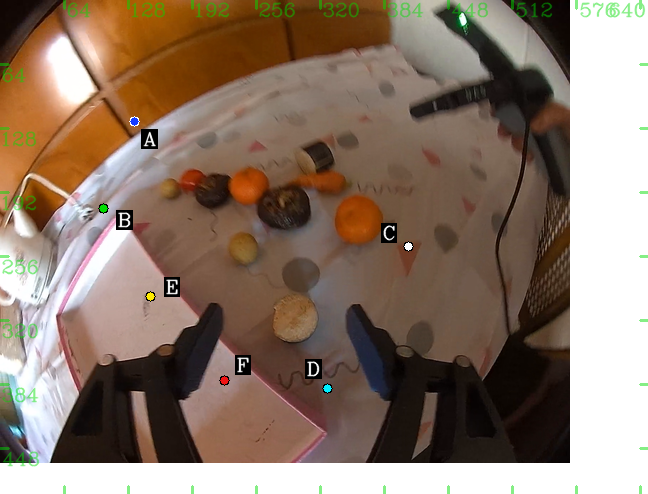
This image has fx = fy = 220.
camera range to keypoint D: 5in
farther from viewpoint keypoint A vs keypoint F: keypoint A
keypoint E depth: 7in
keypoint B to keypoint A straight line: 8in
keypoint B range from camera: 9in
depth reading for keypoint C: 7in
